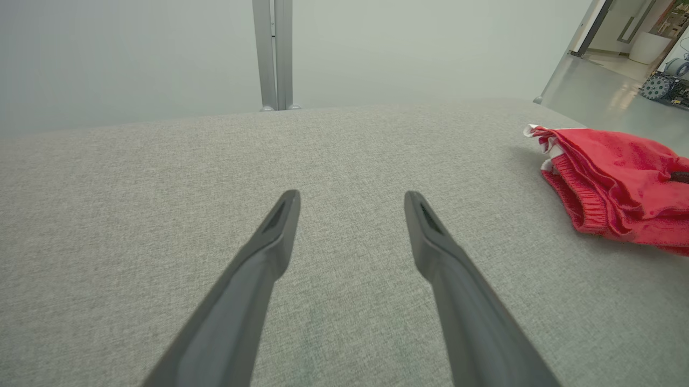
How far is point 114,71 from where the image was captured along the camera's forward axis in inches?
19.25

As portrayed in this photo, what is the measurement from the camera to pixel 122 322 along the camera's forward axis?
0.136 m

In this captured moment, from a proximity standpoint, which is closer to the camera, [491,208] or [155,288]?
[155,288]

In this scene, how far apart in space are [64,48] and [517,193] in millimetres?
740

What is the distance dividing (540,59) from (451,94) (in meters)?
0.369

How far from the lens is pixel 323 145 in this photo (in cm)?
29.0

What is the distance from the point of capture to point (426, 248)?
0.082 m

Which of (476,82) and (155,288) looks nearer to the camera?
(155,288)

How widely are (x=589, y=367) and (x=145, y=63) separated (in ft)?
2.408

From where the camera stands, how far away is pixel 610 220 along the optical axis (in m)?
0.214

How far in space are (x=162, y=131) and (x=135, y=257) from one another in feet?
0.595

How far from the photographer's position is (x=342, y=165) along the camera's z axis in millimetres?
263

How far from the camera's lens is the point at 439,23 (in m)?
0.673

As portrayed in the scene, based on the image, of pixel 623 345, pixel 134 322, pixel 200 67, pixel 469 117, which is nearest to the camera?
pixel 134 322

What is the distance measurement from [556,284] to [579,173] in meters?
0.124

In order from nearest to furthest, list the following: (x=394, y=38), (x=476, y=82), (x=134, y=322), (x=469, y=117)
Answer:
(x=134, y=322), (x=469, y=117), (x=394, y=38), (x=476, y=82)

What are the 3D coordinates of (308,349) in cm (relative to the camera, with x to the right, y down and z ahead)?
(-1.9, 8.8, 13.9)

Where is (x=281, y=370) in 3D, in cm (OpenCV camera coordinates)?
(-3.2, 9.4, 13.1)

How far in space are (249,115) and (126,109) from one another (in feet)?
1.255

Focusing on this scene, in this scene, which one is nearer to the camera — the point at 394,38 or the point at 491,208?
the point at 491,208

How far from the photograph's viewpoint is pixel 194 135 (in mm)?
288

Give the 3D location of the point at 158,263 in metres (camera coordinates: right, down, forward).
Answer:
(-0.117, 0.050, 0.163)

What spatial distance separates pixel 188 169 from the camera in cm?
23.5
